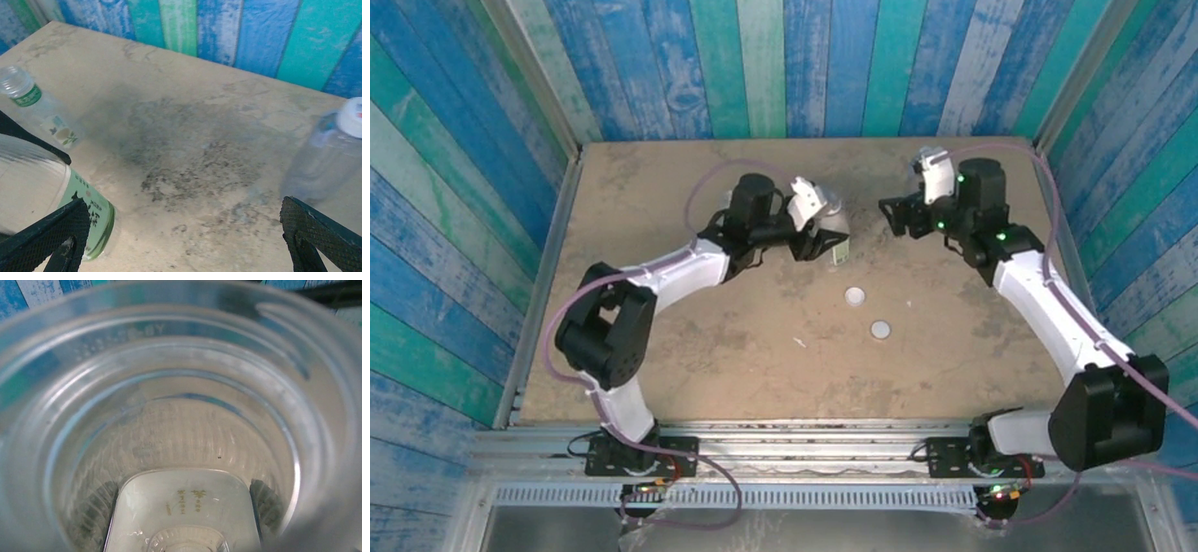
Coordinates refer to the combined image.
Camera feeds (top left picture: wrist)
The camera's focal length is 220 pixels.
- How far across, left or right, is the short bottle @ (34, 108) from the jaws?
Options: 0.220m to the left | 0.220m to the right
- 0.220m to the left
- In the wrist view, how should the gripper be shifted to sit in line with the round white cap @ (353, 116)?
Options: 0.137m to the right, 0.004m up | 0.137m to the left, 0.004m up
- 0.137m to the right, 0.004m up
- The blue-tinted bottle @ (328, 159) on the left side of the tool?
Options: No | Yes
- No
